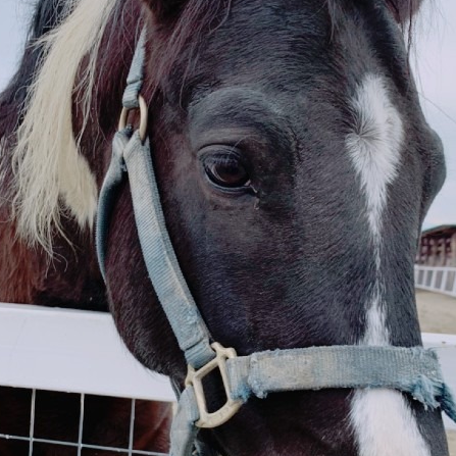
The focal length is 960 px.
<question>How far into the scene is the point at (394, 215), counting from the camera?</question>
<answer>71 centimetres</answer>
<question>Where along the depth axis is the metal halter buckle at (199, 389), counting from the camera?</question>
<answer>74 centimetres</answer>
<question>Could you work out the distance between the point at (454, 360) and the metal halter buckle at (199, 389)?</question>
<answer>20 centimetres</answer>
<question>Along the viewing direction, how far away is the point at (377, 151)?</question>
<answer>72 centimetres</answer>
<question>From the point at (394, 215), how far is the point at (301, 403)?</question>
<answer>15 centimetres</answer>
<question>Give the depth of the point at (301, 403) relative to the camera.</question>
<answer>70 centimetres</answer>
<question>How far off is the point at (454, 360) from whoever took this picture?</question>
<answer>76 centimetres</answer>
